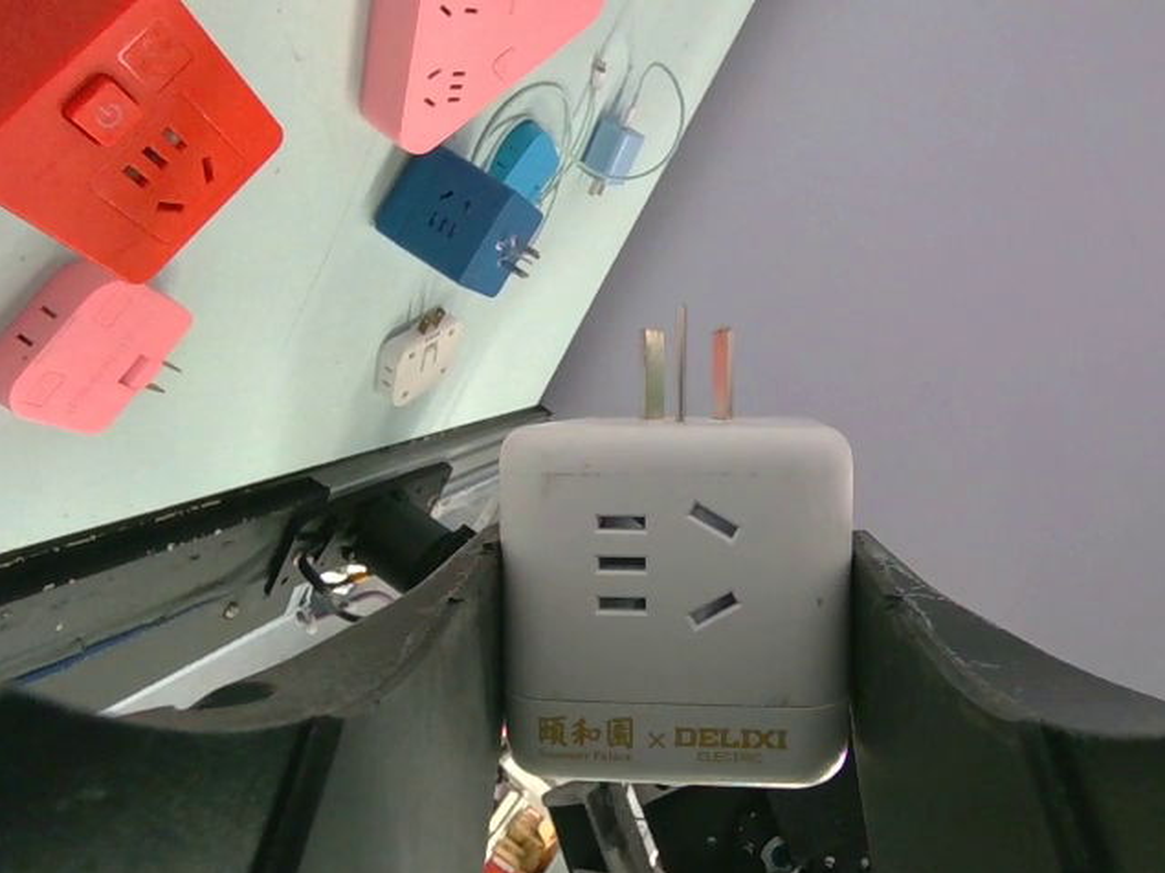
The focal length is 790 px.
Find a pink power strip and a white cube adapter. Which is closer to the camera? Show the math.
Pink power strip: pixel (452, 50), depth ≈ 35.6 cm
White cube adapter: pixel (674, 532), depth ≈ 12.1 cm
Depths: 12.1 < 35.6
Answer: white cube adapter
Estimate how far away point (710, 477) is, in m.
0.120
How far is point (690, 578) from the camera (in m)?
0.121
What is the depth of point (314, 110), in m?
0.350
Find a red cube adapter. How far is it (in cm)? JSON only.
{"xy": [85, 109], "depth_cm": 16.7}
